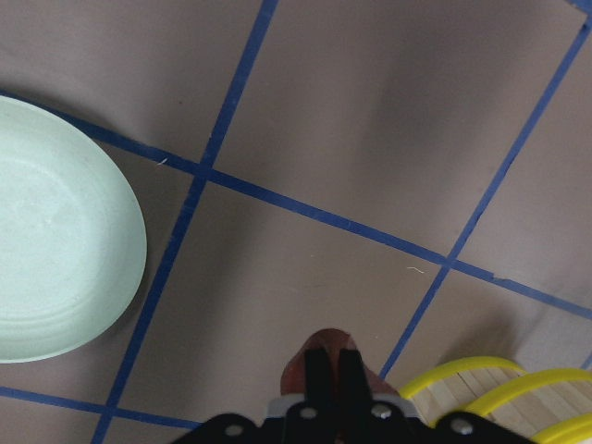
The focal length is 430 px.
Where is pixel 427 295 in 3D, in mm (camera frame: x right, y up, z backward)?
(123, -72, -414)

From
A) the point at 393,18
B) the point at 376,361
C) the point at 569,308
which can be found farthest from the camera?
the point at 569,308

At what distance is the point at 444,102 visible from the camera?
34.8 cm

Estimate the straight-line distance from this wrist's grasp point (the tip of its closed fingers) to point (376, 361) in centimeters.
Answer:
28.9

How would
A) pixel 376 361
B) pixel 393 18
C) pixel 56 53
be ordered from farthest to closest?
1. pixel 376 361
2. pixel 393 18
3. pixel 56 53

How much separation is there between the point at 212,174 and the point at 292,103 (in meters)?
0.08

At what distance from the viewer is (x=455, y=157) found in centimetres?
36.7

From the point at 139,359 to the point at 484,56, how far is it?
0.38 metres

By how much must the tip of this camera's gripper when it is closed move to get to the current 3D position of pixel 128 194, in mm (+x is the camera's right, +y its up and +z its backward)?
(-133, 77, -141)

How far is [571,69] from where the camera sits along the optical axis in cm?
36.0

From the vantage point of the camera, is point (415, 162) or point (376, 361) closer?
point (415, 162)

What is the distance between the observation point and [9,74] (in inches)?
11.00

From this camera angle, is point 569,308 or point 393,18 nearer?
point 393,18

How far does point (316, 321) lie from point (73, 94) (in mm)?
269

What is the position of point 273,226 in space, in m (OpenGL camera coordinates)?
(-0.022, -0.004, -0.355)

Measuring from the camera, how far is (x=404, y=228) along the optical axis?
38.2cm

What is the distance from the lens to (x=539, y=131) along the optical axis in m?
0.38

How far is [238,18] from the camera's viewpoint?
295mm

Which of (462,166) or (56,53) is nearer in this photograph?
(56,53)

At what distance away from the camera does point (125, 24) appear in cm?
28.3

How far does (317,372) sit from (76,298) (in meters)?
0.27

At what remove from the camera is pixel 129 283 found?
1.065 ft

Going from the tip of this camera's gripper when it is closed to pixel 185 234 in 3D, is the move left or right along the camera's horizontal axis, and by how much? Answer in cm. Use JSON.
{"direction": "left", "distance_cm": 10.3}

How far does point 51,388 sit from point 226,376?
0.15 m

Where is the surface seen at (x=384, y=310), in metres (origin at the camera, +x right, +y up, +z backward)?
(0.081, -0.085, -0.409)

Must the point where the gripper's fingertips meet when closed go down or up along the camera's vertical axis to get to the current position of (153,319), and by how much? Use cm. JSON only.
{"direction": "down", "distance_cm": 2.5}

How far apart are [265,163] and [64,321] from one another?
0.664 ft
